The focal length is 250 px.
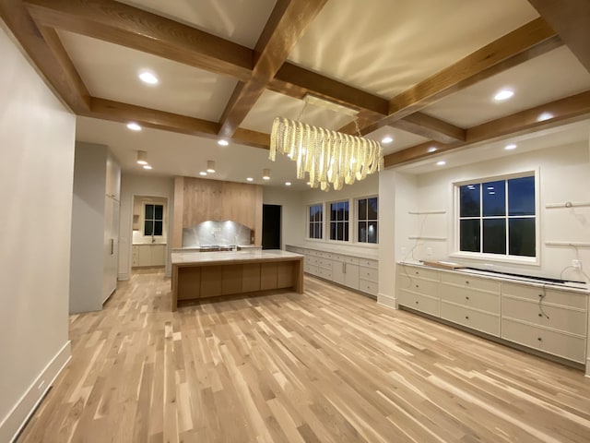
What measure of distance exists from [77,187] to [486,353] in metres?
5.79

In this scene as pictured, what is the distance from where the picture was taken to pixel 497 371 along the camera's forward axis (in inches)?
94.9

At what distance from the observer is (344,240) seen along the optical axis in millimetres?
6520

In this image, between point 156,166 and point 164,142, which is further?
point 156,166

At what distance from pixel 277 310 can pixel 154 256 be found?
5.31m

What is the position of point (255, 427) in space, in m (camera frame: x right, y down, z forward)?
(-0.27, 1.39, 1.67)

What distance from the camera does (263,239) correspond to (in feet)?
27.7

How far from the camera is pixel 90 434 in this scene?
1595 mm

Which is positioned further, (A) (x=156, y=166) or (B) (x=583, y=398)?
(A) (x=156, y=166)

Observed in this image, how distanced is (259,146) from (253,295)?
2945mm

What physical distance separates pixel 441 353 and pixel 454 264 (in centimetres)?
147

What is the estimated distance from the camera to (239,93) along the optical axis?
2051 mm

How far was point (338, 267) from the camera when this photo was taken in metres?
5.72

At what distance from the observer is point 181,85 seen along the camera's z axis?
2139 millimetres

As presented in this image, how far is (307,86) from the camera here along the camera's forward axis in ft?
6.23

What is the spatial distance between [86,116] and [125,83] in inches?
31.5

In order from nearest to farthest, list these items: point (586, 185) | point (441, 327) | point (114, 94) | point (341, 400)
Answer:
point (341, 400), point (114, 94), point (586, 185), point (441, 327)

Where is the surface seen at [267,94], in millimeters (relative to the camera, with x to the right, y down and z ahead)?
(-249, -1163, 2270)

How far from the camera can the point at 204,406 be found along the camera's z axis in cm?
186

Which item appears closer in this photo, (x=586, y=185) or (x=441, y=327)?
(x=586, y=185)

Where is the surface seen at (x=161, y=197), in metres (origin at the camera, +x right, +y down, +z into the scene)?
(-3.79, -0.67, 7.04)

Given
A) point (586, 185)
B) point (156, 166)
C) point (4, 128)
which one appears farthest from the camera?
point (156, 166)

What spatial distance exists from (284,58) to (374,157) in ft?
3.91
